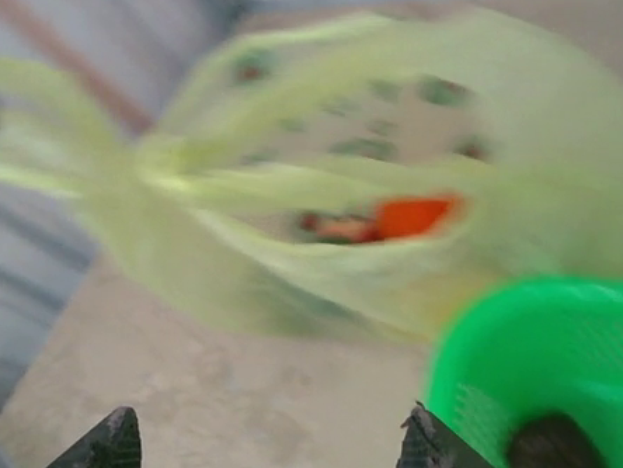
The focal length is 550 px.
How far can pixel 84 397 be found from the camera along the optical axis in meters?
0.62

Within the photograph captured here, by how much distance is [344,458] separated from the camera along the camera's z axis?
43.8 cm

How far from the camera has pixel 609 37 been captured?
1.681 feet

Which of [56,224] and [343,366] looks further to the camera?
[56,224]

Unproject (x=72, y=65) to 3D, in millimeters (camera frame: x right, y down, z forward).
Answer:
(-332, -234, 747)

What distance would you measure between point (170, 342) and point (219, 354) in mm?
76

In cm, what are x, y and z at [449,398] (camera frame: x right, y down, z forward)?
(8.1, 9.7, 32.9)

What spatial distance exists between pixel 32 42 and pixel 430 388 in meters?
0.67

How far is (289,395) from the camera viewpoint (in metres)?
0.49

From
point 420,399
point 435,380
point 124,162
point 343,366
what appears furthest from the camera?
point 343,366

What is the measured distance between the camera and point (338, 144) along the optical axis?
619 mm

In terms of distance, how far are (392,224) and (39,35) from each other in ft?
1.82

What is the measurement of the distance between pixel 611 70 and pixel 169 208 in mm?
407

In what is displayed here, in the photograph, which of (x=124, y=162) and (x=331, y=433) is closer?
(x=124, y=162)

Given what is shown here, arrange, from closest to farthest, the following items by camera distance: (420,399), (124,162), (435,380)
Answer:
(124,162) → (435,380) → (420,399)

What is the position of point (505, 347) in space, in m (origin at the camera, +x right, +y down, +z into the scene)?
(0.121, 0.072, 0.354)

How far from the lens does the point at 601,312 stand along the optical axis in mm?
323

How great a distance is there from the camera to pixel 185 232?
315 millimetres

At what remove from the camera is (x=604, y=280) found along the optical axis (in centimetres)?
32.0

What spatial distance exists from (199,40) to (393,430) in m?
0.70

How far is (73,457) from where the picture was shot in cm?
7.2

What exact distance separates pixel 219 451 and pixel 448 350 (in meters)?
0.26

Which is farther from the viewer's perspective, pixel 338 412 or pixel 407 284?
pixel 338 412
